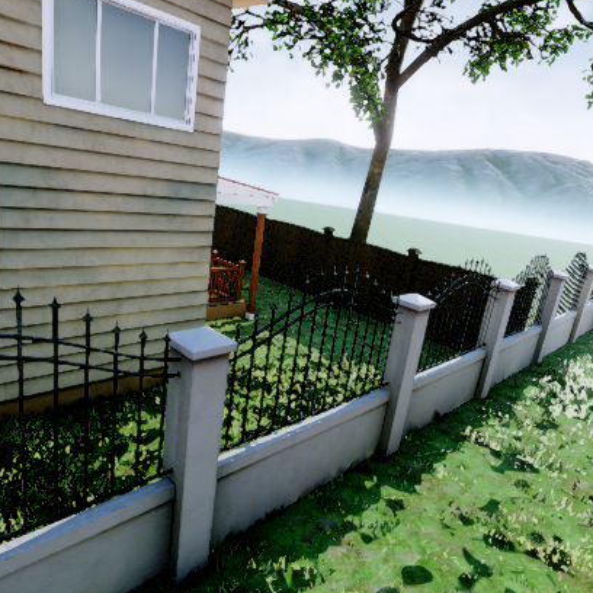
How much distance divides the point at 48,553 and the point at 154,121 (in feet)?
17.4

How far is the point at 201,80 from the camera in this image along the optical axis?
22.7 feet

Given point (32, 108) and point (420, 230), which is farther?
point (420, 230)

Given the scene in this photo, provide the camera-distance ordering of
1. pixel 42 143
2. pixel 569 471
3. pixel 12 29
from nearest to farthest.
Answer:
1. pixel 12 29
2. pixel 42 143
3. pixel 569 471

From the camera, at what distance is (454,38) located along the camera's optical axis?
11.6 metres

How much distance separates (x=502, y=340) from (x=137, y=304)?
6688 millimetres

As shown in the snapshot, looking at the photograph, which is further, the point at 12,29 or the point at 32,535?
the point at 12,29

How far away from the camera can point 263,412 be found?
728cm

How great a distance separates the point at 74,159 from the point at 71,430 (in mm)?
3537

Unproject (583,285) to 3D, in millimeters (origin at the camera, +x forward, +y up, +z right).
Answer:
(13315, 301, 8508)

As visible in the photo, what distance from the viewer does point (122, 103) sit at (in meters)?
6.30

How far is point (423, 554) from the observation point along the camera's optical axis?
492 centimetres

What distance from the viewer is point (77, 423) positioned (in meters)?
6.33

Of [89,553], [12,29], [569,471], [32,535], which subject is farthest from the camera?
[569,471]

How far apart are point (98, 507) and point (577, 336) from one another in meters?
15.2

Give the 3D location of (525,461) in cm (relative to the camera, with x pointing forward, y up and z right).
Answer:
(697, -257, 357)

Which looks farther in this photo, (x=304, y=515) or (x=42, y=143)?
(x=42, y=143)

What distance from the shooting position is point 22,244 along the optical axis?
5.87 meters

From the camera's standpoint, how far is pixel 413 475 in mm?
6272

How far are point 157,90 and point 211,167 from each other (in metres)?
1.31

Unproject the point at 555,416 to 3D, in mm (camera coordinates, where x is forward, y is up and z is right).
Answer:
(8655, -2325, 5022)

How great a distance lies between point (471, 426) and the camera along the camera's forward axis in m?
7.85

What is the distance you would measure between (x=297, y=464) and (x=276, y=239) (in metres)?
11.3
